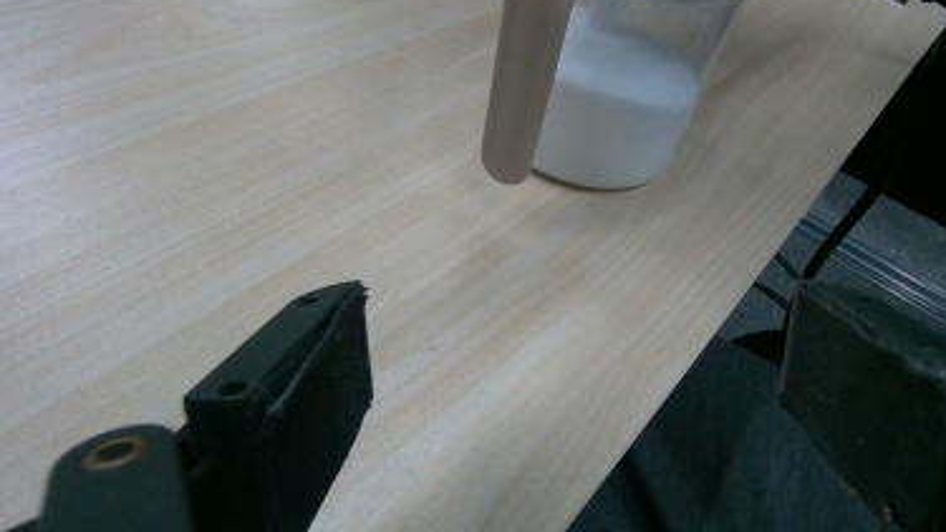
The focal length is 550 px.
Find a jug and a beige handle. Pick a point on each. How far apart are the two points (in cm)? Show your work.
Jug: at (611, 36), depth ≈ 16.4 cm
Beige handle: at (536, 28), depth ≈ 13.8 cm
Gap in the image plane ≈ 2.5 cm
Depth gap = 16.4 − 13.8 = 2.6 cm
Straight-line distance = √(gap in the image plane² + depth gap²) = √(2.5² + 2.6²) = 3.6 cm
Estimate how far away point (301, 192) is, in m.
0.185
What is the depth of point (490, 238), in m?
0.186
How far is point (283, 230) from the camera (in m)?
0.173
